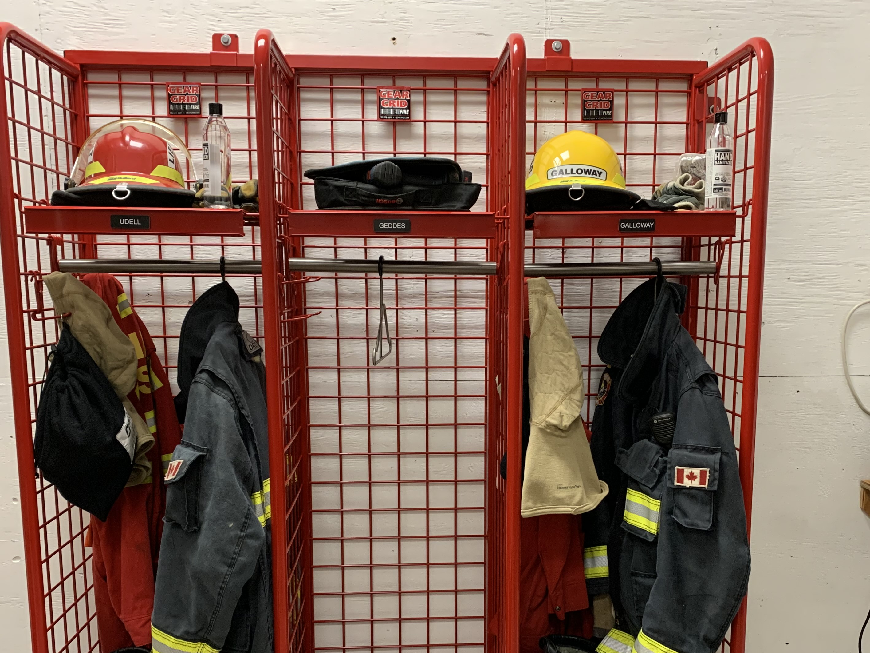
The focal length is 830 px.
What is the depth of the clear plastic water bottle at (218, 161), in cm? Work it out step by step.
Opposite edges: (217, 102), (216, 208)
Actual span ≈ 23.2 cm
Apparent span = sqrt((217 - 216)^2 + (208 - 102)^2) = 106 px
Depth = focal length * actual span / apparent span = 830 * 23.2 / 106 = 181.7 cm
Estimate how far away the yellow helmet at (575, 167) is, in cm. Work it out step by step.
Opposite edges: (524, 196), (640, 196)
Actual span ≈ 26.3 cm
Apparent span = 640 - 524 = 116 px
Depth = focal length * actual span / apparent span = 830 * 26.3 / 116 = 188.2 cm
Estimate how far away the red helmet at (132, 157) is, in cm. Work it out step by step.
Opposite edges: (71, 172), (196, 175)
Actual span ≈ 28.2 cm
Apparent span = sqrt((196 - 71)^2 + (175 - 172)^2) = 125 px
Depth = focal length * actual span / apparent span = 830 * 28.2 / 125 = 187.2 cm
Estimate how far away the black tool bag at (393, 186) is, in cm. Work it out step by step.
Opposite edges: (314, 186), (482, 186)
Actual span ≈ 36.3 cm
Apparent span = 482 - 314 = 168 px
Depth = focal length * actual span / apparent span = 830 * 36.3 / 168 = 179.3 cm
